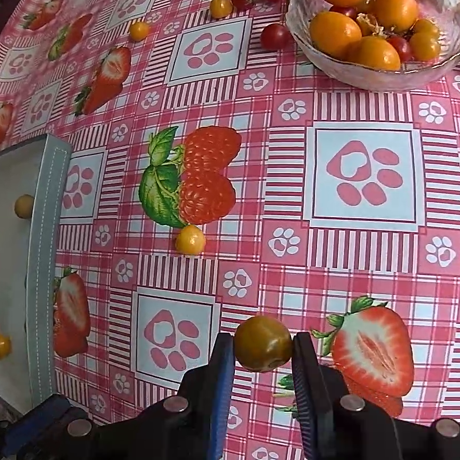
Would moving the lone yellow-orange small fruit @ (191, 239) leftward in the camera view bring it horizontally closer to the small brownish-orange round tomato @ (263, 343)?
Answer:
no
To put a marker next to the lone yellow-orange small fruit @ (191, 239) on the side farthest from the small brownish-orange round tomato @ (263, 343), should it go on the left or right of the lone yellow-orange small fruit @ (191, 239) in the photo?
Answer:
left
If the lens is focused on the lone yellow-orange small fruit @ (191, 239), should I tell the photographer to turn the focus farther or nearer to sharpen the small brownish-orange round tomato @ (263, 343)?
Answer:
nearer
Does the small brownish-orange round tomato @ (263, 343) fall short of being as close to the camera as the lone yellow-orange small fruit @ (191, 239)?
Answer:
no
